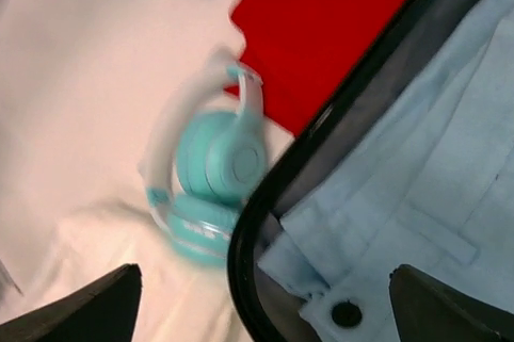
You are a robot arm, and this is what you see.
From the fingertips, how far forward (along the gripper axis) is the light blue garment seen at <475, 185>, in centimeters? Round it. 9 cm
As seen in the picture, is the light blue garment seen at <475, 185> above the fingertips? yes
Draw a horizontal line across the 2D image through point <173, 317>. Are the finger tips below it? no
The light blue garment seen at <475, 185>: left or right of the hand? right
